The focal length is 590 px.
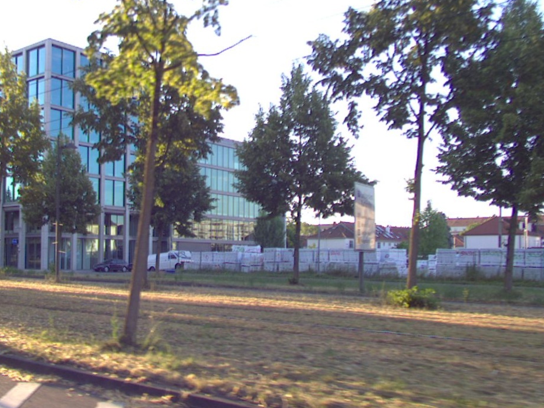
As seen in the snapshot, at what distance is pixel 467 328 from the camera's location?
11.7 meters

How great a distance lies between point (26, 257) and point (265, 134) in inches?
1855

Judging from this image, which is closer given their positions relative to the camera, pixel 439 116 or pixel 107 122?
pixel 439 116

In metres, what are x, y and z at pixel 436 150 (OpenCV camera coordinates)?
(7.11, -2.25, 28.21)

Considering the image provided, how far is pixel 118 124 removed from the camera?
2236 cm

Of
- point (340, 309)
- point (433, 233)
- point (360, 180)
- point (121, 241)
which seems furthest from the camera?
point (121, 241)

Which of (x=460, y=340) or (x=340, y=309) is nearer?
(x=460, y=340)

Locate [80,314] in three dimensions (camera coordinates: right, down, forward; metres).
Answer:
(-4.05, 2.29, 11.99)

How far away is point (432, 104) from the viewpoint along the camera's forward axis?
18.8m

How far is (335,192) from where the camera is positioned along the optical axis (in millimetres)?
30225

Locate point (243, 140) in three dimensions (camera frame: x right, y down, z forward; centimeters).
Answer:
(-159, -329, 3190)

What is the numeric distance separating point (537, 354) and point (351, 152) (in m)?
22.2

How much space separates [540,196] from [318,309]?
14.7m

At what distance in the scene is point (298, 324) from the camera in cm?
1139

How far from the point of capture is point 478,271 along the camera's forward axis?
3868 centimetres

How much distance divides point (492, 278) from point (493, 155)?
39.7ft

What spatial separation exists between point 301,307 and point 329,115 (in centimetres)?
1719

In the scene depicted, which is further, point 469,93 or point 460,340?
point 469,93

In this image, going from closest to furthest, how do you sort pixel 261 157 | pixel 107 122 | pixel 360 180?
1. pixel 107 122
2. pixel 360 180
3. pixel 261 157

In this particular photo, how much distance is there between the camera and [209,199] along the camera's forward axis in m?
38.5

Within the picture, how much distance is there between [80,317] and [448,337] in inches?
269

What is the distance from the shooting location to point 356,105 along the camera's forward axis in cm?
1820

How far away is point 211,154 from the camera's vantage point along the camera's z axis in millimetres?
24118
